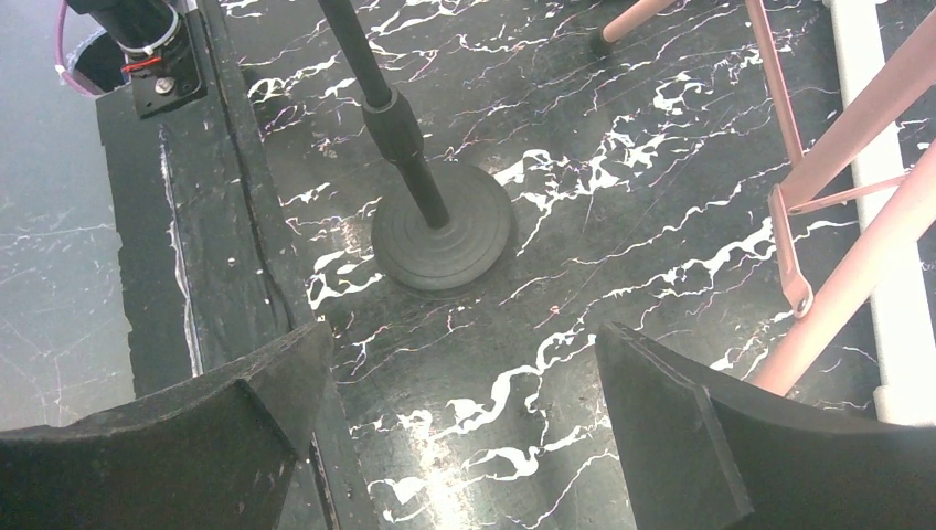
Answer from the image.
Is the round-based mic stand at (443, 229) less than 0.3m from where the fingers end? Yes.
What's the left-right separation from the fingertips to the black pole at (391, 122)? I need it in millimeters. Left by 34mm.
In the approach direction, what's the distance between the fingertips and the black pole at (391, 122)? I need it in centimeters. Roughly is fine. Approximately 12cm.
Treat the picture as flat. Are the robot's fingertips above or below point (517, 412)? Above.
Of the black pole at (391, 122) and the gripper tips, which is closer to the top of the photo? The black pole at (391, 122).
